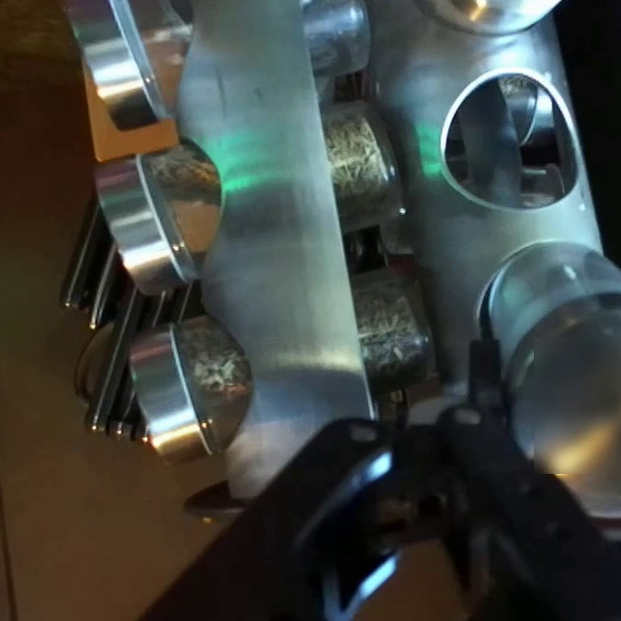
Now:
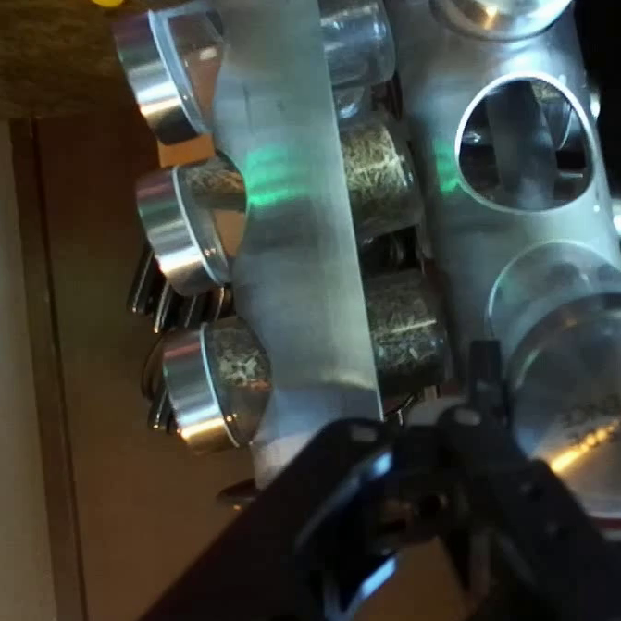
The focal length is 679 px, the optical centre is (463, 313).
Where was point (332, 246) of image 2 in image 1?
[316, 239]
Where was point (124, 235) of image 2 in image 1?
[47, 226]
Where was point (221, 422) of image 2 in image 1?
[196, 429]
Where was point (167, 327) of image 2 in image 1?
[105, 322]
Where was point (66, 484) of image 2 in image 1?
out of view
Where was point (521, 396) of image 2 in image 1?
moved
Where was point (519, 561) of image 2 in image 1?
on the gripper
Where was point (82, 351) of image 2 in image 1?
[7, 348]
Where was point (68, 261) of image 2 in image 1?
out of view
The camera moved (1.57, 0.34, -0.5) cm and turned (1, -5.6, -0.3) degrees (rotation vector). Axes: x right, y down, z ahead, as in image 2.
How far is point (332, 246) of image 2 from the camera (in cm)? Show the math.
Match in image 1: (316, 239)
Lens distortion: small
Corrected for the turn = (316, 239) rotated by (-1, 5.6, 0.3) degrees = (385, 251)
Parallax in x = 385 - 332 = 53 px
Pixels from centre = 385 - 463 = -78 px
Depth = (focal length × move right - pixels from centre × move ahead) / parallax = (679 × 1.57 - (-78) × (-0.5)) / 53 = (1066.03 - 39) / 53 = 1027.03 / 53 = 19.4 cm
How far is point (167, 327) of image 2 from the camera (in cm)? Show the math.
Match in image 1: (105, 322)
Lens distortion: small
Corrected for the turn = (105, 322) rotated by (-1, 5.6, 0.3) degrees = (186, 332)
Parallax in x = 186 - 167 = 19 px
Pixels from centre = 186 - 463 = -277 px
Depth = (focal length × move right - pixels from centre × move ahead) / parallax = (679 × 1.57 - (-277) × (-0.5)) / 19 = (1066.03 - 138.5) / 19 = 927.53 / 19 = 48.8 cm
